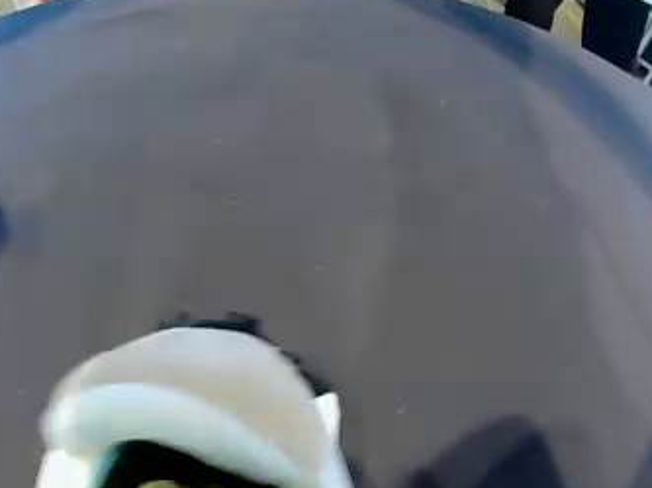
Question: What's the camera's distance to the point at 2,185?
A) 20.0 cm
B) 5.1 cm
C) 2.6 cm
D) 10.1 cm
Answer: A

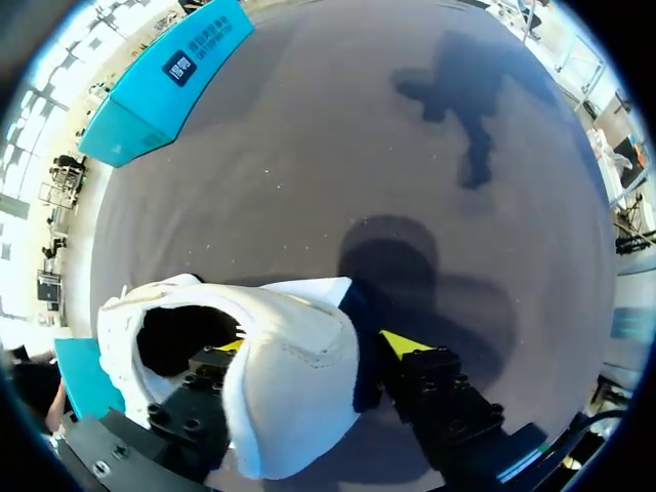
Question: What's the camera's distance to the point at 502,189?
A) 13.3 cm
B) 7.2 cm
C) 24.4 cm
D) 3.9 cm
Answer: A

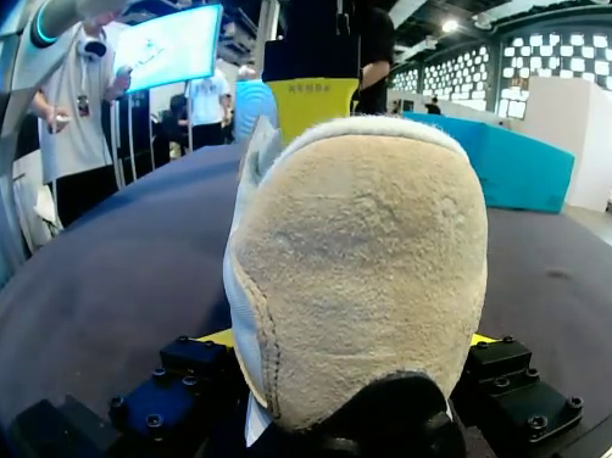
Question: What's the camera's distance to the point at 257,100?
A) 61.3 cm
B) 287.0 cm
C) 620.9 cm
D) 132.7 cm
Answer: B

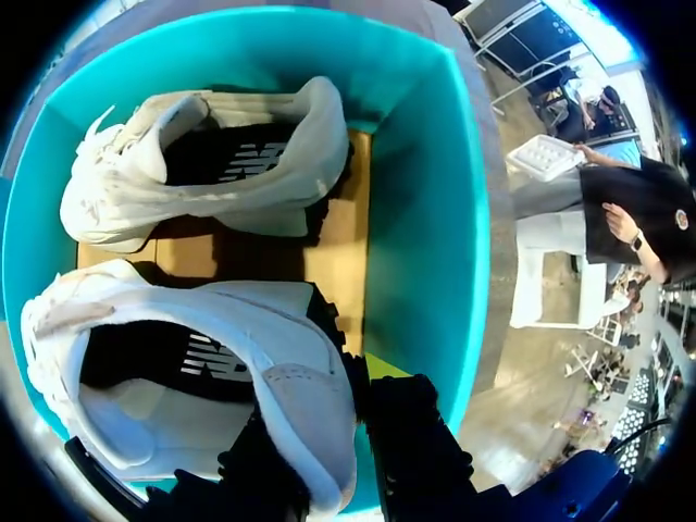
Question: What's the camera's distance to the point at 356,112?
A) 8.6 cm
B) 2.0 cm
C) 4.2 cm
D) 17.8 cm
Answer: D

